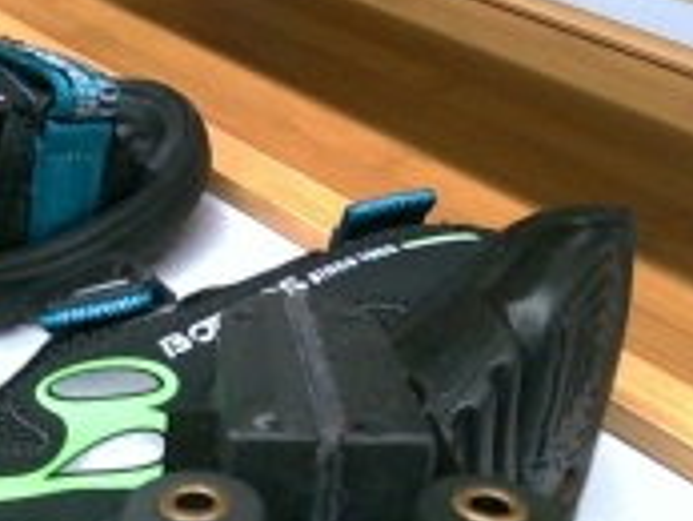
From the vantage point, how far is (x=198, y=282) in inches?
9.92

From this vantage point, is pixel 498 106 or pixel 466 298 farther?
pixel 498 106

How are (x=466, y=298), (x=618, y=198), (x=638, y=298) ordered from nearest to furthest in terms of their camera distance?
(x=466, y=298) < (x=638, y=298) < (x=618, y=198)

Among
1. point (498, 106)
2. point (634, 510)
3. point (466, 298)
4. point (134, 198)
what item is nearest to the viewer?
point (466, 298)

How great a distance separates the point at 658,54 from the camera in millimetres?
400

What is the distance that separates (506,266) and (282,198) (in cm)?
16.0

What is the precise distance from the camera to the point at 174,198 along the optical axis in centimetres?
23.9

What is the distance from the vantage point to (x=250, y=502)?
2.67 inches

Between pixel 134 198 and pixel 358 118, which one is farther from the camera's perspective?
pixel 358 118

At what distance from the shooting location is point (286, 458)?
0.073m

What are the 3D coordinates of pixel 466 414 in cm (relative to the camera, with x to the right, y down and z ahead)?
(1.2, 1.7, 9.6)

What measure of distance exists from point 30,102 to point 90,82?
1.6 centimetres

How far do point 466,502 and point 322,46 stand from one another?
32.7 cm

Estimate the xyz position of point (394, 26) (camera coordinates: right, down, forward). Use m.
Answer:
(0.019, -0.104, 0.401)

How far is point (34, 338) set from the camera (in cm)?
22.4

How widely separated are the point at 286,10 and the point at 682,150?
17.6 centimetres

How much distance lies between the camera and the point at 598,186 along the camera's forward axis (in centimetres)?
31.4

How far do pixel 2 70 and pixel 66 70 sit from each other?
0.018m

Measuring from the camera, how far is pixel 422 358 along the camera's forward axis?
0.099m

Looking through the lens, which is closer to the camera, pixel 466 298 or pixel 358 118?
pixel 466 298

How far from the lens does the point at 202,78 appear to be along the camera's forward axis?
0.341 metres

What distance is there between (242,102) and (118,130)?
110 mm

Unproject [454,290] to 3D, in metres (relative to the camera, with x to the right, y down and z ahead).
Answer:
(0.013, 0.004, 0.116)
